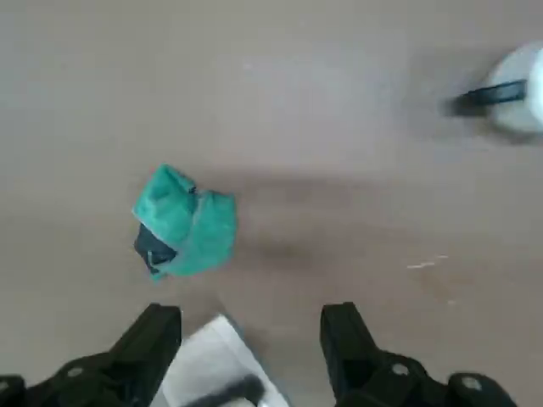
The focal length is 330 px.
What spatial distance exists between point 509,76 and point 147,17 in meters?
0.377

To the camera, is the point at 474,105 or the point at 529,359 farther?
the point at 529,359

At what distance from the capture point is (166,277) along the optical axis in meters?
0.426

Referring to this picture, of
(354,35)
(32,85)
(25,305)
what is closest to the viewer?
(354,35)

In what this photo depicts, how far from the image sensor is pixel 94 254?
1.404 feet

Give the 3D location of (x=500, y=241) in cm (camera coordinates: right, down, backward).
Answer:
(26.1, 4.0, -37.6)

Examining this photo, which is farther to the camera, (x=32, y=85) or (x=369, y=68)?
(x=32, y=85)

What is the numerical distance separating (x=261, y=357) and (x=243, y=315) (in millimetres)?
66

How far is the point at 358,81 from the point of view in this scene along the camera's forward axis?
35.3 centimetres

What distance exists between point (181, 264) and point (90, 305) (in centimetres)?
17.8

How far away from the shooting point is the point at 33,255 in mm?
437

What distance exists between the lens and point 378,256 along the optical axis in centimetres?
39.3

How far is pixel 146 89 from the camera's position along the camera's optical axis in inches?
14.78

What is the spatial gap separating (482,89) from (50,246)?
533mm

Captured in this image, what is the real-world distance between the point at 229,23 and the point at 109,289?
0.365 metres

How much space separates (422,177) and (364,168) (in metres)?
0.066

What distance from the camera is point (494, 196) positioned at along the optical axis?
1.200 feet

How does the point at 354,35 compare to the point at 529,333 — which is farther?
the point at 529,333

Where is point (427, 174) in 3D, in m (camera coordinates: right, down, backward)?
(0.172, -0.037, -0.367)

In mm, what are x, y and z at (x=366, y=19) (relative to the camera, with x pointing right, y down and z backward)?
(97, -196, -340)

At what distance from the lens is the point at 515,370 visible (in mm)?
409

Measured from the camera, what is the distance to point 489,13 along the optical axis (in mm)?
328

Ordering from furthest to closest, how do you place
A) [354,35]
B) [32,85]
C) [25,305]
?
[25,305], [32,85], [354,35]
